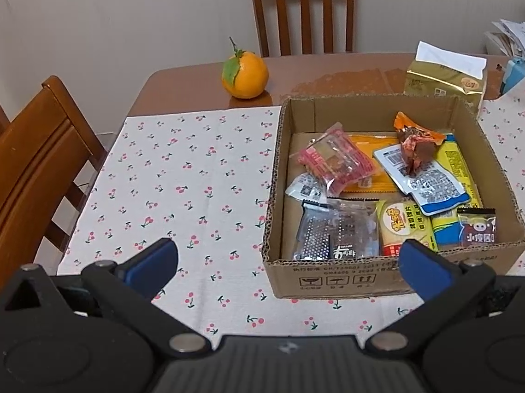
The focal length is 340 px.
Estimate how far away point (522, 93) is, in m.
0.49
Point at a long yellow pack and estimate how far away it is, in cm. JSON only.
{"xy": [447, 228], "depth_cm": 33.5}
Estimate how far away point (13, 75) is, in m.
1.36
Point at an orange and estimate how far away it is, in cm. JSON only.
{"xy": [244, 76], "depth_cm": 54.4}
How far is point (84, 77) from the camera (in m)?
1.41
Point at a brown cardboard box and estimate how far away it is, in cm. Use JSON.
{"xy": [303, 118], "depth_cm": 47.2}
